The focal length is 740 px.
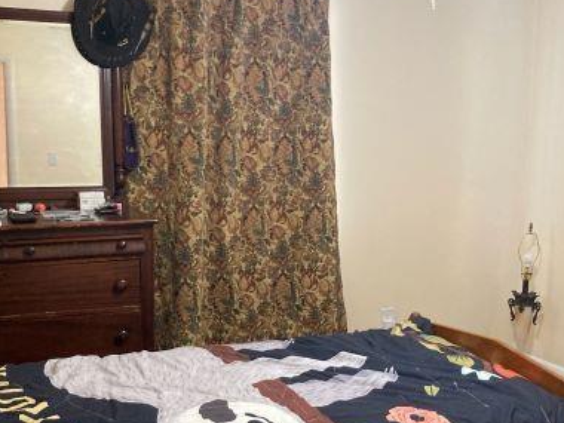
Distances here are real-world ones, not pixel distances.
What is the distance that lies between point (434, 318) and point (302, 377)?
238 centimetres

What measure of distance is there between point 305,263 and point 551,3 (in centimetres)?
202

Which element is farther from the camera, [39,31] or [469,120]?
[469,120]

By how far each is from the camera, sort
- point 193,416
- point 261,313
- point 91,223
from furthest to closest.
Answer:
point 261,313 → point 91,223 → point 193,416

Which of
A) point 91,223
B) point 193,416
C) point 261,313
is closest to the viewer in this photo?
point 193,416

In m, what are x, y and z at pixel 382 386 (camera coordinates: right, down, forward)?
(0.28, 0.49, 2.06)

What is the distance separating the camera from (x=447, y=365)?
7.29 feet

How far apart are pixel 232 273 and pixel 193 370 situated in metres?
1.53

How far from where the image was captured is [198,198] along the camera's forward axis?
3.61 metres

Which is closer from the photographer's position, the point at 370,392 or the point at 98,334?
the point at 370,392

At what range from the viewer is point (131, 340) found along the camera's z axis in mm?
3119

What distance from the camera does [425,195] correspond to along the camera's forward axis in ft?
14.0

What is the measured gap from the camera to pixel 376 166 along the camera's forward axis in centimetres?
412

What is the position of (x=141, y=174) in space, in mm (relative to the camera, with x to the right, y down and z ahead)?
(-671, -175, 3588)

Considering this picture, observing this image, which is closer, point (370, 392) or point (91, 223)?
point (370, 392)

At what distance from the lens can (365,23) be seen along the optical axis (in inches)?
158

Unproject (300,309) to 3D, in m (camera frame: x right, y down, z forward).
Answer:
(0.10, 0.52, 3.89)

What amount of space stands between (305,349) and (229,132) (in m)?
1.55

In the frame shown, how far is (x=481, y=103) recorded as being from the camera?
430cm

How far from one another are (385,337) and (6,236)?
150cm

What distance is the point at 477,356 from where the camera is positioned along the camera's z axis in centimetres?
236

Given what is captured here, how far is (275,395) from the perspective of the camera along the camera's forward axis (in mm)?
1981

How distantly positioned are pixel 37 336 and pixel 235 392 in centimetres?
128
